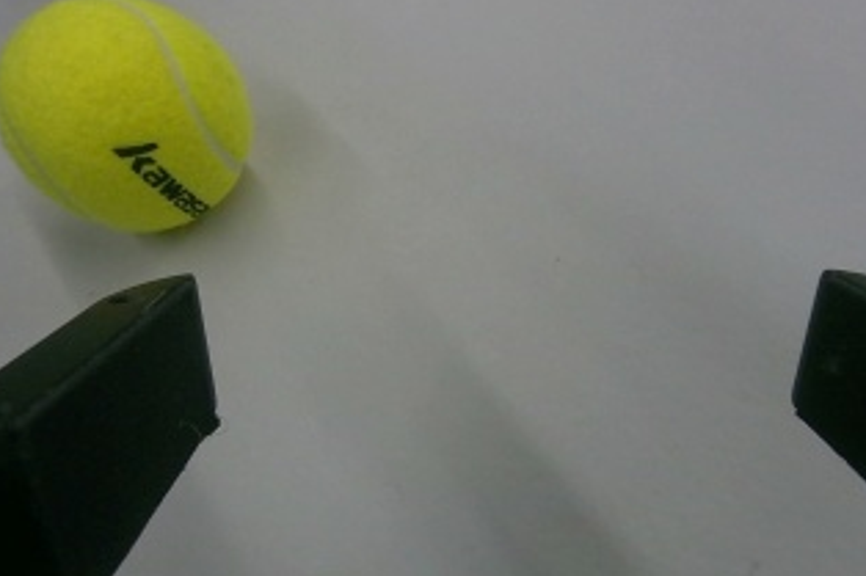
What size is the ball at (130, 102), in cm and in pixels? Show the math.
Actual span ≈ 6.2 cm
Opposite edges: (42, 191), (202, 31)
Span in the image = √((202 − 42)² + (191 − 31)²) = 226 px
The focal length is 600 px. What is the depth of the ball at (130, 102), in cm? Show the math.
Distance = focal length × actual span ÷ span in the image = 600 × 6.2 ÷ 226 = 16.5 cm
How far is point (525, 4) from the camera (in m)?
0.26
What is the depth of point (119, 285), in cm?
18.9
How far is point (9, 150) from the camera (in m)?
0.16
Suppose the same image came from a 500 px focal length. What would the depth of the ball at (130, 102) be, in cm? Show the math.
Distance = focal length × actual span ÷ span in the image = 500 × 6.2 ÷ 226 = 13.7 cm
